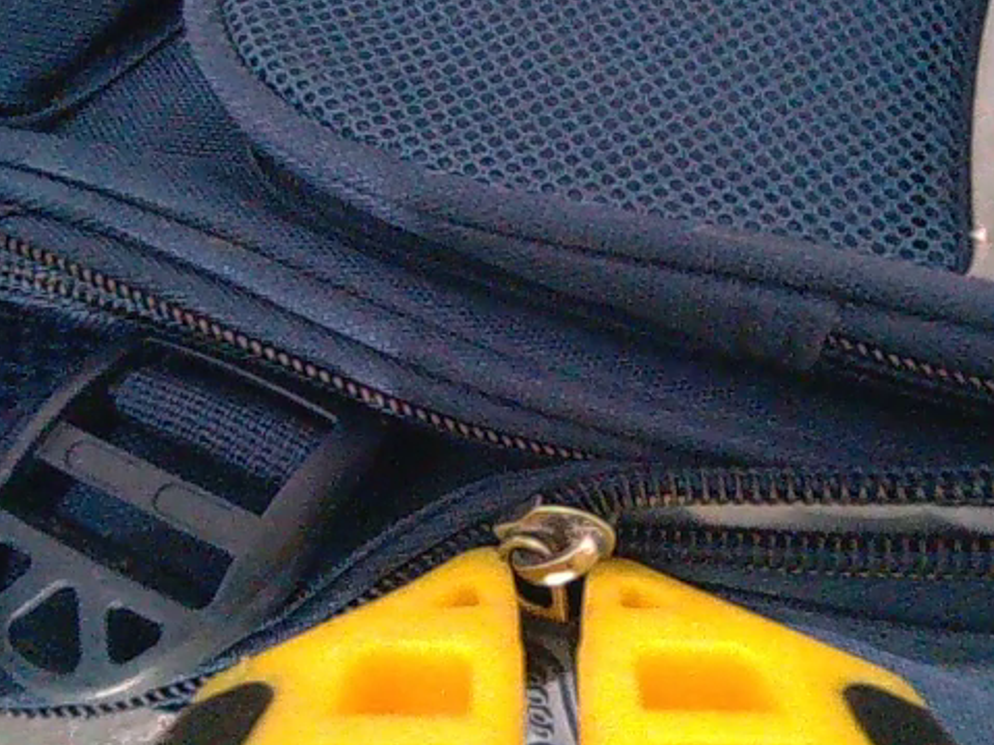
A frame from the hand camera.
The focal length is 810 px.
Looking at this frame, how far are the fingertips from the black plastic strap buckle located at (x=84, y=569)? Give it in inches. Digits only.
2.2
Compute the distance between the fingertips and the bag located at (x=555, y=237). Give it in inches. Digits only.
1.7
